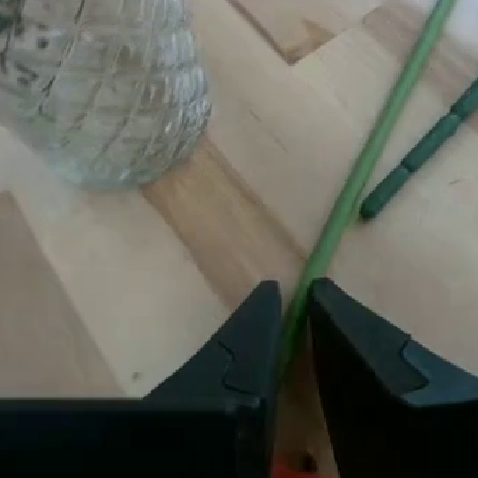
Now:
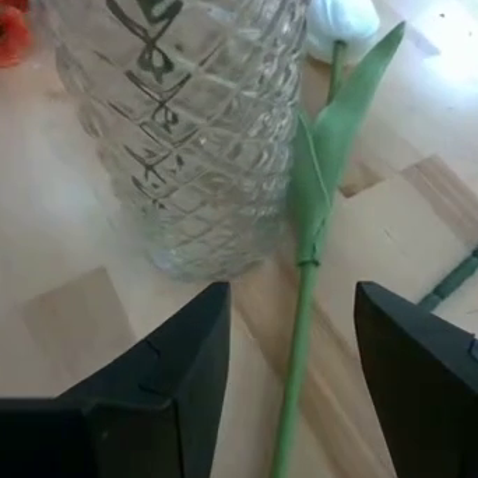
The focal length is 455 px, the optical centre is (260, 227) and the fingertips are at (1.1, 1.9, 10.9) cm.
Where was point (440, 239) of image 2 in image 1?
[409, 98]
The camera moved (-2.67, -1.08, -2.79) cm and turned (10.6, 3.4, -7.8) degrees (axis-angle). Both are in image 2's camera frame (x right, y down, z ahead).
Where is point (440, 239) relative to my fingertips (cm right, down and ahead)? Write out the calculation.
In image 1: (409, 98)
Lens distortion: small
Without the rotation = (409, 98) rotated by (-10.6, -3.4, 7.8) degrees = (385, 205)
Parallax in x = 385 − 440 = -55 px
Pixels from centre = 385 − 260 = 125 px
Depth = (focal length × move right − pixels from centre × move ahead) ÷ parallax = (455 × (-2.67) − 125 × (-2.79)) ÷ (-55) = (-1214.85 − (-348.75)) ÷ (-55) = -866.1 ÷ (-55) = 15.7 cm
Right of the camera = (x − centre x) × depth ÷ focal length = (440 − 260) × 15.7 ÷ 455 = 6.2 cm
Down from the camera = (y − centre y) × depth ÷ focal length = (239 − 227) × 15.7 ÷ 455 = 0.4 cm
From the fingertips = (right, down, depth) − fingertips = (6.2, 0.4, 15.7) − (1.1, 1.9, 10.9) = (5.1, -1.5, 4.8) cm
Between the fingers? no
